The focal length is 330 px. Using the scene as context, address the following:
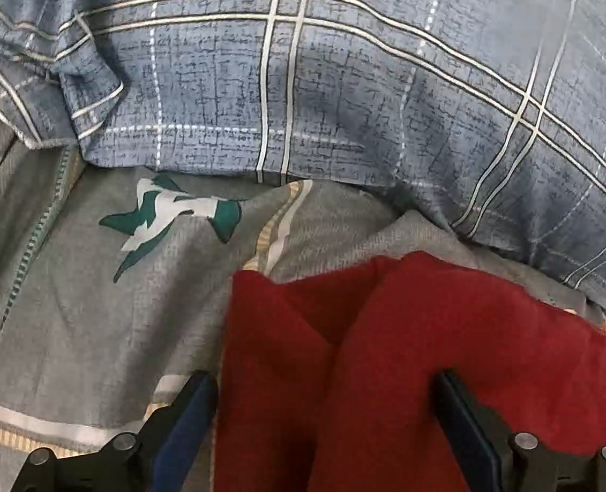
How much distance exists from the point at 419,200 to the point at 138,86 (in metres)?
0.194

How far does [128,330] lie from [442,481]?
0.125m

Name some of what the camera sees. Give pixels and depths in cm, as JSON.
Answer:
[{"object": "red garment", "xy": [394, 417], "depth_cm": 9.3}, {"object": "big blue plaid pillow", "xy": [395, 97], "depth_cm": 15.9}]

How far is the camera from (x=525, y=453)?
0.181 ft

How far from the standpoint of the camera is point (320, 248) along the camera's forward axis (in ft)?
0.517

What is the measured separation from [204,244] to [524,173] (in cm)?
19.2

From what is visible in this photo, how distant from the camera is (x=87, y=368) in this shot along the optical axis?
0.358 ft

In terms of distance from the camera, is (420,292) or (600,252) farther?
(600,252)

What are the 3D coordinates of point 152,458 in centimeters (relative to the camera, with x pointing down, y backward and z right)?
(4.9, -6.2, -3.8)

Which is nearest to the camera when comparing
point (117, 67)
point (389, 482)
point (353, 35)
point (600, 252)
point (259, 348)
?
point (389, 482)

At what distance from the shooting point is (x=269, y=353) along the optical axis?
0.106m

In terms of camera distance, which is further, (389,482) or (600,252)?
(600,252)

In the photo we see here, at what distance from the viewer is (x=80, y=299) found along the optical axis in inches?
5.17

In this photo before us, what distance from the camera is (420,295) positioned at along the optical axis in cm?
12.2

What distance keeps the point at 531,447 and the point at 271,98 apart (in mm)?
191

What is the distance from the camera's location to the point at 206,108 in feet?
0.596

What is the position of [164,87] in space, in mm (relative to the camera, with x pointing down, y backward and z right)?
(-99, -174, -85)

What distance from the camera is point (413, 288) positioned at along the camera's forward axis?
0.125 m
